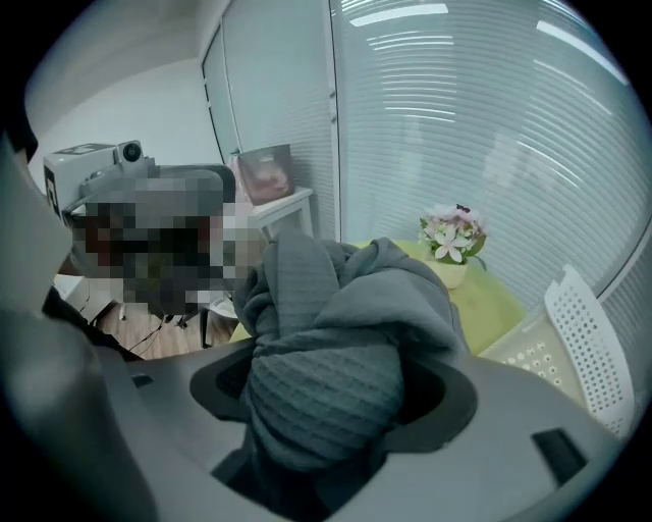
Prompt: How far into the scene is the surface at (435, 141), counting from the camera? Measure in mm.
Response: 322 mm.

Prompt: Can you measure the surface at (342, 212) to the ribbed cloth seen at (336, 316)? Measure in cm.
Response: 72.0 cm.

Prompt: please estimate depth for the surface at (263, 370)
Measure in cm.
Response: 6.3 cm.

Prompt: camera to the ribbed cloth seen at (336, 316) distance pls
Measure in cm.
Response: 7.2 cm.

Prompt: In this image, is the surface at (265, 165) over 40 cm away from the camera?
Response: Yes.

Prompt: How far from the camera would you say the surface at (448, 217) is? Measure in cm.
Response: 25.7 cm.

